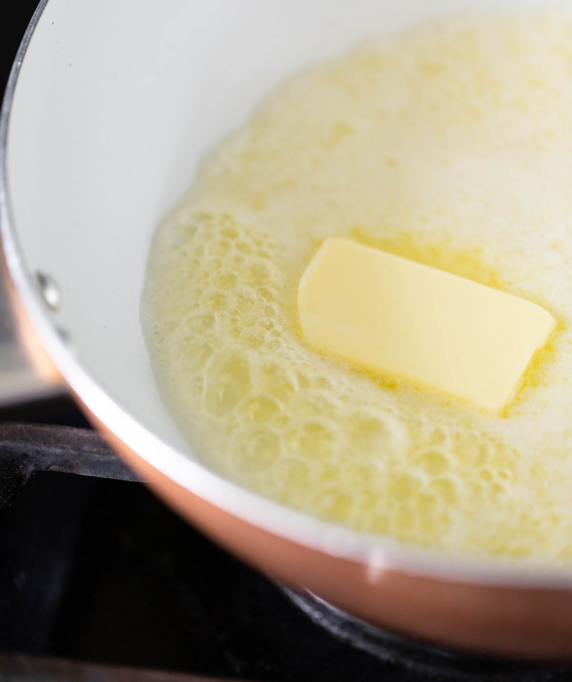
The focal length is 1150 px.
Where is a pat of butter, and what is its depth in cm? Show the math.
Position in the image: (418, 323)
Endpoints: (300, 284), (529, 357)
Apparent span = √((529 − 300)² + (357 − 284)²) = 240 px
True span ≈ 5.2 cm
Distance from the camera = focal length × true span ÷ apparent span = 1150 × 5.2 ÷ 240 = 24.9 cm
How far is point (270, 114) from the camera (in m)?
0.301
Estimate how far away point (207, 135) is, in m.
0.293
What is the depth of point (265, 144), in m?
0.295
